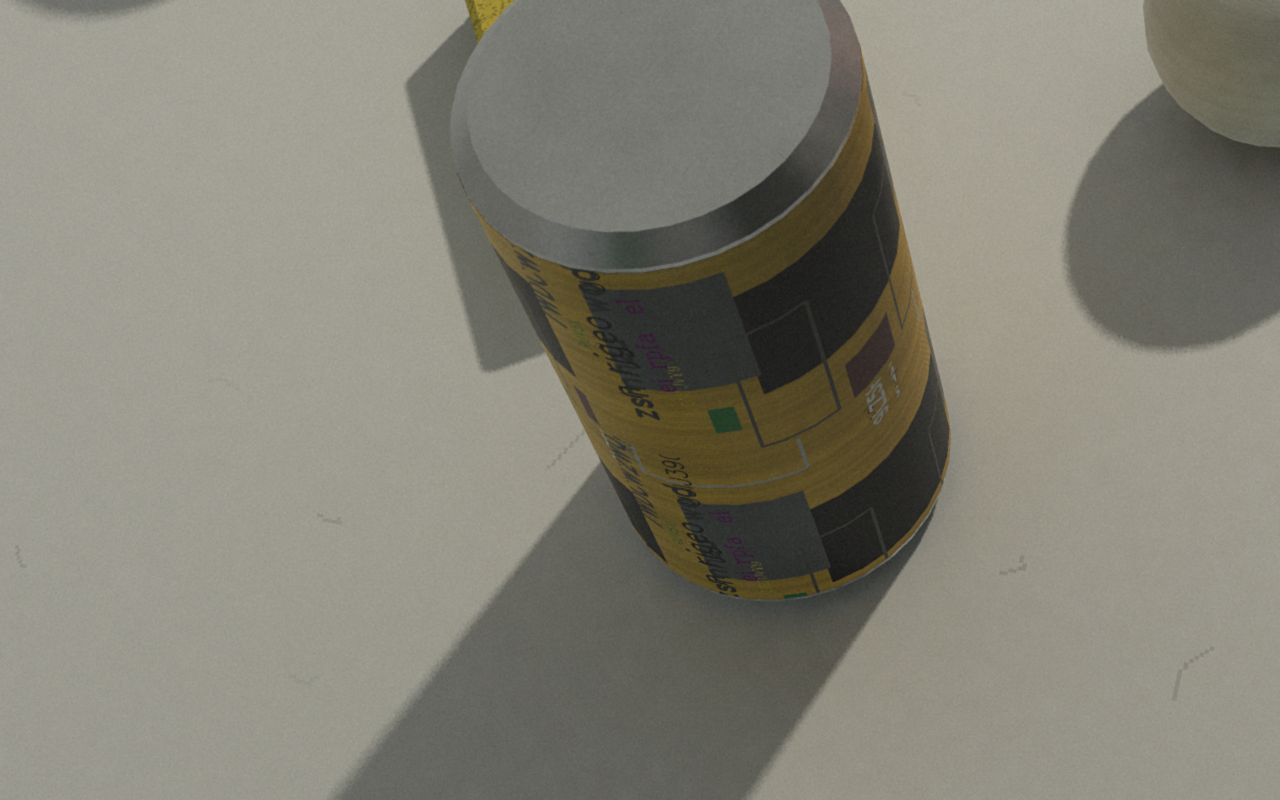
| distance the can at (x=715, y=276) to pixel (x=667, y=435) | 4.8 centimetres |
| depth of pixel (x=667, y=435) | 39.4 centimetres |
| estimated depth of the can at (x=715, y=276) | 35.3 centimetres |
| how much farther pixel (x=1170, y=252) is than pixel (x=517, y=278) | 9.5 centimetres |
| closer one (pixel (x=841, y=59), pixel (x=159, y=6)) | Pixel (x=841, y=59) |
| measured distance pixel (x=707, y=58) to pixel (x=786, y=189) | 2.8 centimetres |
| pixel (x=707, y=58) camera distance | 36.2 centimetres |
| pixel (x=1170, y=252) distance from pixel (x=159, y=6) | 25.4 centimetres |
